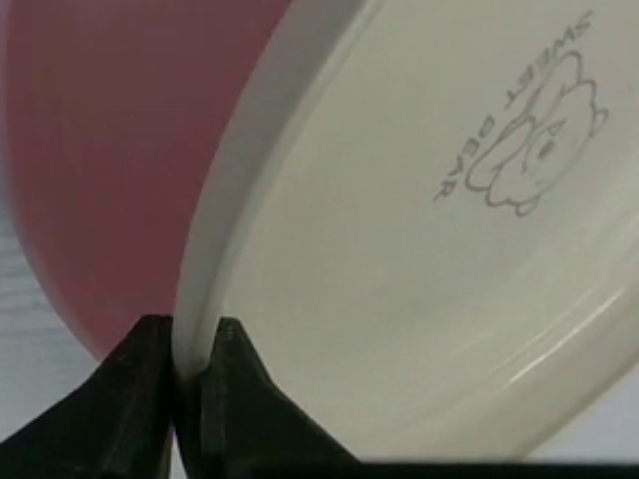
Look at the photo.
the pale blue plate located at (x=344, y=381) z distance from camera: not visible
